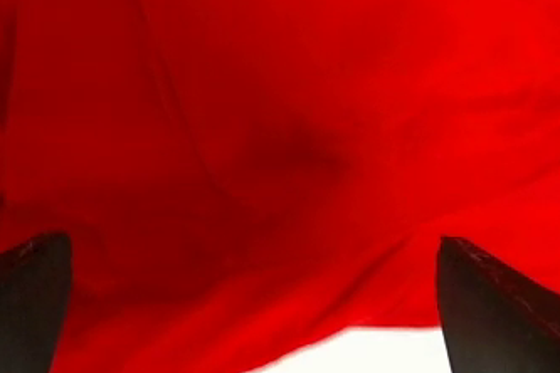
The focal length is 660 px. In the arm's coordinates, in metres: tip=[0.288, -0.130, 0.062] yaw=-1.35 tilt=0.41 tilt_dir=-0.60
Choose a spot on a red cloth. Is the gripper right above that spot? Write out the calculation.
Red cloth: at (261, 31)
Going straight down, the gripper lands at: (206, 148)
Error right in the image ≈ 0.016 m
Error up in the image ≈ 0.033 m
Image right, in the arm's axes = (cos(yaw), sin(yaw)) = (cos(-1.35), sin(-1.35)) = (0.219, -0.976)
Image up, in the arm's axes = (-sin(yaw), cos(yaw)) = (0.976, 0.219)
Move = error right × image right + error up × image up = 0.016 × (0.219, -0.976) + 0.033 × (0.976, 0.219) = (0.036, -0.008) m
Target = tip + move = (0.288, -0.130) + (0.036, -0.008) = (0.324, -0.138) m
Distance to move = √(0.036² + (-0.008)²) = 0.037 m
Lined up (within 0.02 m)? 0.037 ≥ 0.02, so no
